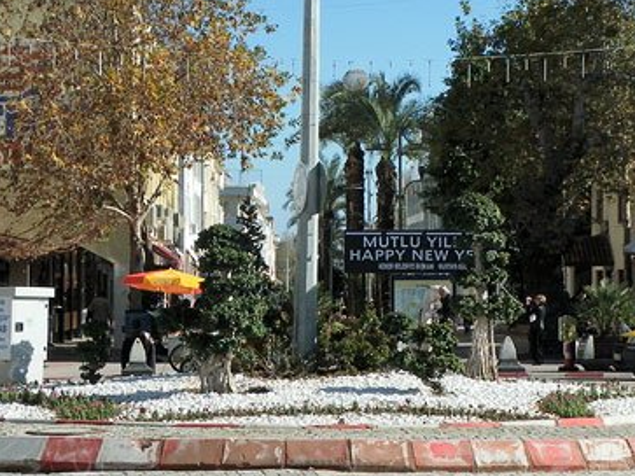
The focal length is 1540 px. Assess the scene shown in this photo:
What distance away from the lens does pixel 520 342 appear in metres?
46.1

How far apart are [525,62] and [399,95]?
56.9ft

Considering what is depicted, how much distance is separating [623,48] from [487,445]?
30174mm

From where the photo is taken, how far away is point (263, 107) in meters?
36.1

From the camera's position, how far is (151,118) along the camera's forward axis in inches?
1353

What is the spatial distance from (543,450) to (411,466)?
1.32 m

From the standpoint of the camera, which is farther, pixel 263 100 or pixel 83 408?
pixel 263 100

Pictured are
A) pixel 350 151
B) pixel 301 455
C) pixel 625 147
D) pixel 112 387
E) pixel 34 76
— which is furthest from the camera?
pixel 350 151

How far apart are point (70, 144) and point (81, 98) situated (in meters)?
1.06

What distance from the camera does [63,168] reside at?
34.5 metres

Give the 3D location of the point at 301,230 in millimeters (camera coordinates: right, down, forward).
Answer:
(-201, -100, 19594)

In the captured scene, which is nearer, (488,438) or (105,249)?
(488,438)

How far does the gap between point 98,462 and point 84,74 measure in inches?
859

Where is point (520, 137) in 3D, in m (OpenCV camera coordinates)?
(5.81, -2.88, 44.17)

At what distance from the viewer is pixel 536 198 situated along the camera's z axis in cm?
4476

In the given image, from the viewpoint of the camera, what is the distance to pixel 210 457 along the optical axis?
14146mm

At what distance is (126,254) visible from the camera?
149 feet

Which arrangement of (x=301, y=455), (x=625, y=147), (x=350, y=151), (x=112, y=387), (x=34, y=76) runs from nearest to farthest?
(x=301, y=455) < (x=112, y=387) < (x=34, y=76) < (x=625, y=147) < (x=350, y=151)

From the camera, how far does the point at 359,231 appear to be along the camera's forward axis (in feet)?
70.5

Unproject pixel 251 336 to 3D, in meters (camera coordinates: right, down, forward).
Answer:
(-0.74, 1.10, 17.08)

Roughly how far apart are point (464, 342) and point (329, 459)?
128 feet

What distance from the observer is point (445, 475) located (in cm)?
1394

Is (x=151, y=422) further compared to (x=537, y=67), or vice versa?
(x=537, y=67)
